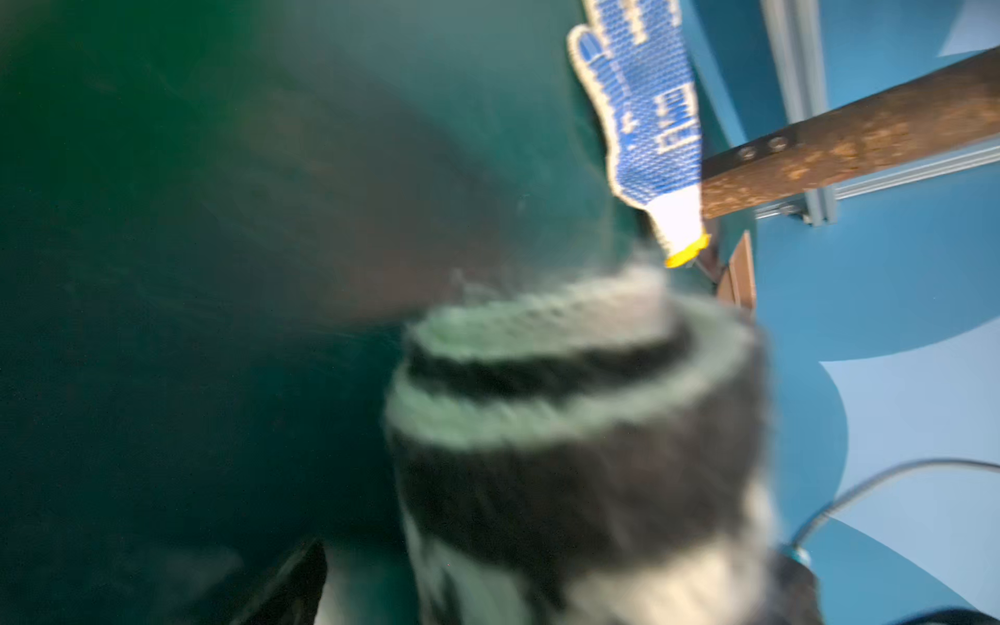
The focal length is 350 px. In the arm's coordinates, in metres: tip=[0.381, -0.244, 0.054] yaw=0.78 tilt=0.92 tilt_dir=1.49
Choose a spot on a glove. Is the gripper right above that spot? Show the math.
Glove: pixel (644, 119)
Going straight down, the gripper lands at: (417, 494)
Offset right in the picture ≈ 0.144 m
Offset up in the picture ≈ 0.184 m
Picture right, in the arm's axes = (cos(yaw), sin(yaw)) = (cos(0.78), sin(0.78)) = (0.711, 0.703)
Picture up, in the arm's axes = (-sin(yaw), cos(yaw)) = (-0.703, 0.711)
Move = offset right × picture right + offset up × picture up = 0.144 × (0.711, 0.703) + 0.184 × (-0.703, 0.711) = (-0.027, 0.232) m
New position = tip + move = (0.381, -0.244) + (-0.027, 0.232) = (0.354, -0.012) m
Length of the move = √((-0.027)² + 0.232²) = 0.234 m
Lined up (within 0.02 m)? 0.234 ≥ 0.02, so no
